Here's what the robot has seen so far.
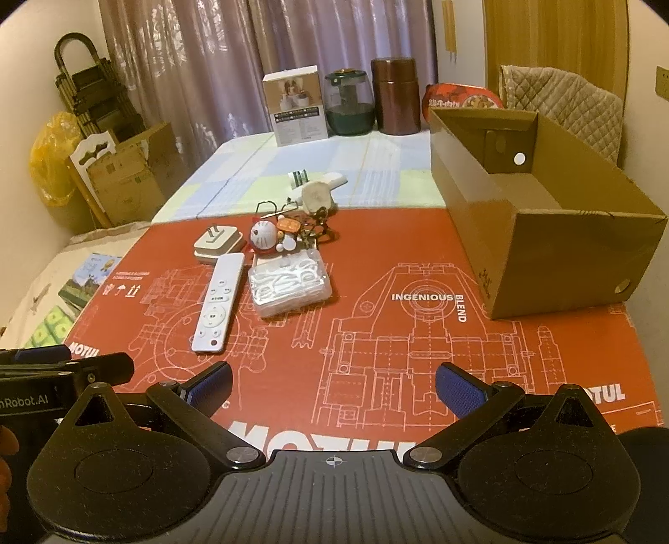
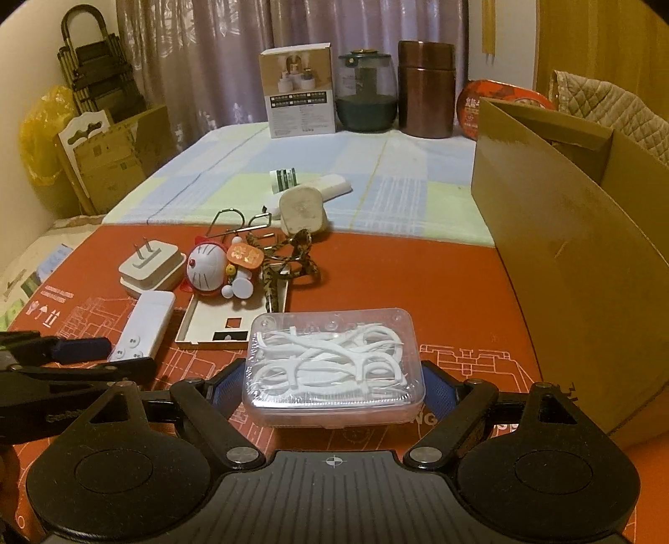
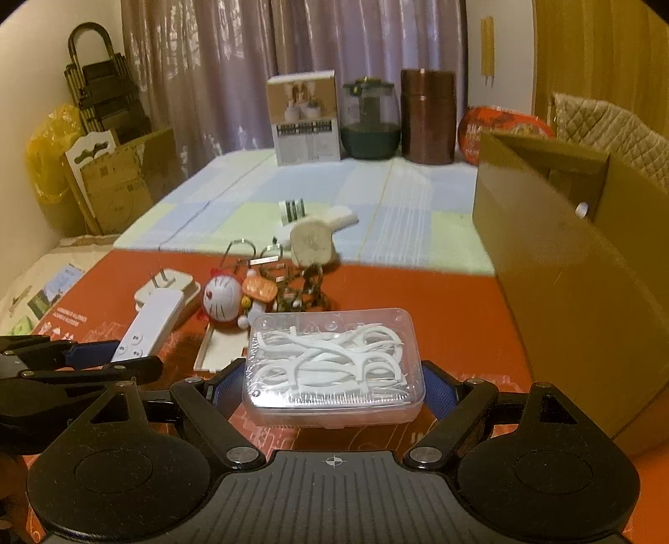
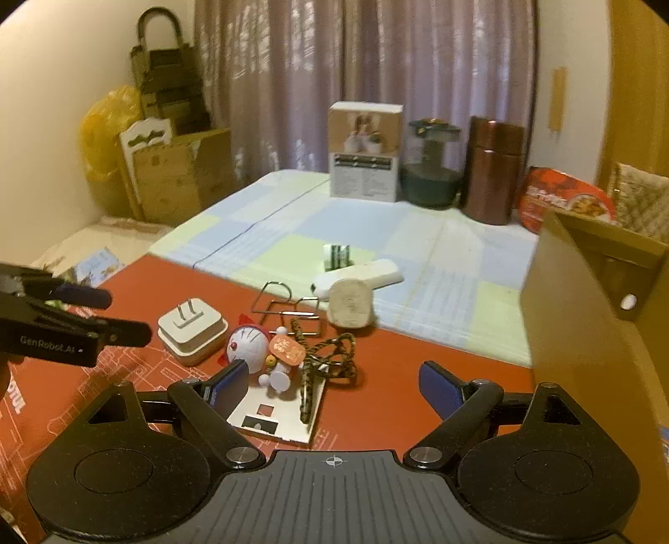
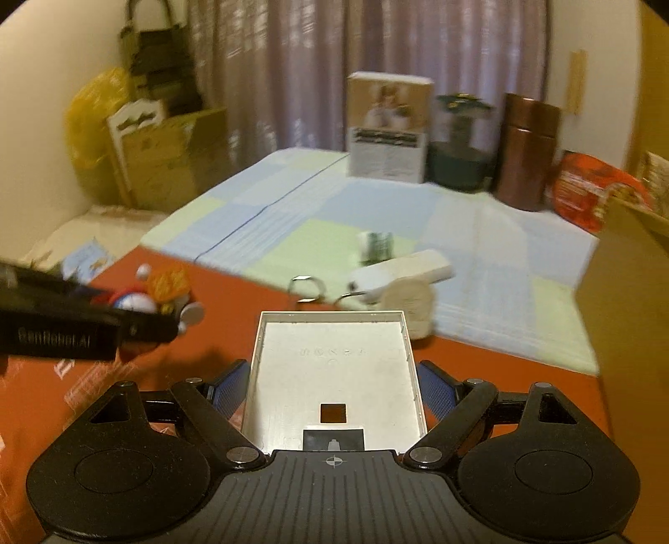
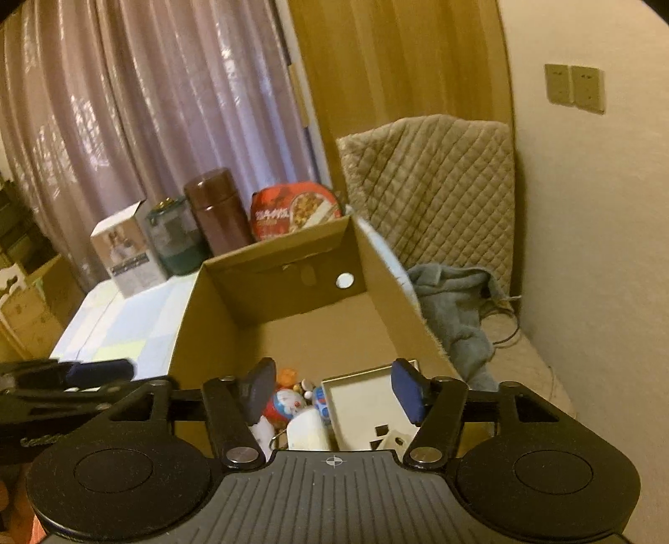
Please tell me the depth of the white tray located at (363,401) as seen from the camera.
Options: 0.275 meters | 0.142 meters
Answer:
0.275 meters
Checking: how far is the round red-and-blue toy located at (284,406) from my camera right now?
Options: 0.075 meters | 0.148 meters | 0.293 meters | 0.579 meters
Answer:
0.293 meters
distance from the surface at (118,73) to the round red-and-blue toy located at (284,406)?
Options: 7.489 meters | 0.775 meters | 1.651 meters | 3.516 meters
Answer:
1.651 meters
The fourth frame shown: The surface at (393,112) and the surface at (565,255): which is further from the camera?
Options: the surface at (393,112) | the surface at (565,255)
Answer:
the surface at (393,112)
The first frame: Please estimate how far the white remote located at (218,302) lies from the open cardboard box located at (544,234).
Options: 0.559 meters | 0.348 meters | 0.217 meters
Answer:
0.348 meters
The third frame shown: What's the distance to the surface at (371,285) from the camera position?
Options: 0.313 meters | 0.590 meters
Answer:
0.313 meters
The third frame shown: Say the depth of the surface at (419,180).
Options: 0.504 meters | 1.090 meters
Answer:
0.504 meters
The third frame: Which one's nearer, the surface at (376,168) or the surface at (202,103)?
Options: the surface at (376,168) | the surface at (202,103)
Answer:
the surface at (376,168)
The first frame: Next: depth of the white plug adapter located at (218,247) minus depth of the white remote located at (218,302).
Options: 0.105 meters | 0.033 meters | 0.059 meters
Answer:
0.059 meters
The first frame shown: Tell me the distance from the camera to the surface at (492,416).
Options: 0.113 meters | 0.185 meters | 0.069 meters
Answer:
0.069 meters
